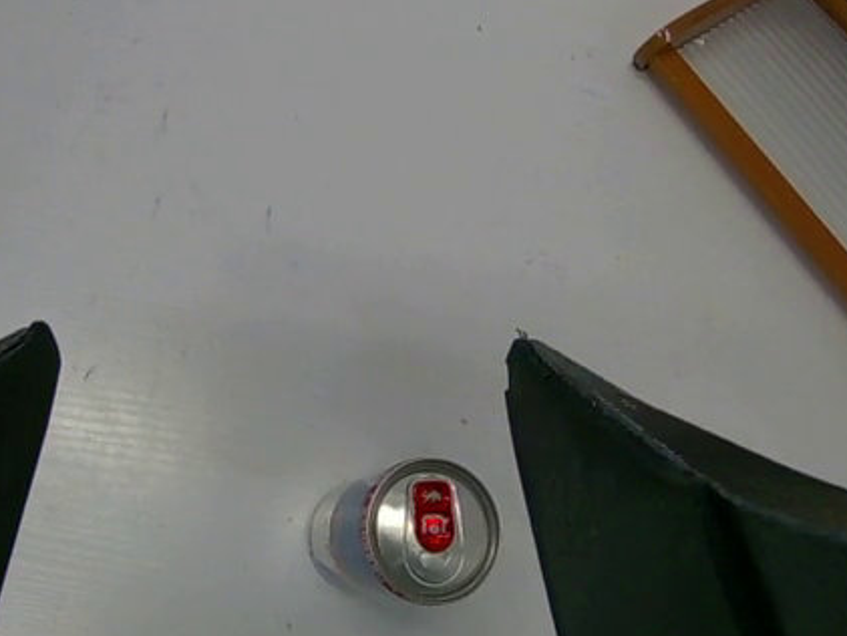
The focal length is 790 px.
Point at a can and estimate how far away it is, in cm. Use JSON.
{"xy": [415, 530], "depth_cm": 28.5}
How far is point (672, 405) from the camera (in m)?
0.465
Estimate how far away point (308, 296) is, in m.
0.450
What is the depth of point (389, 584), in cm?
27.9
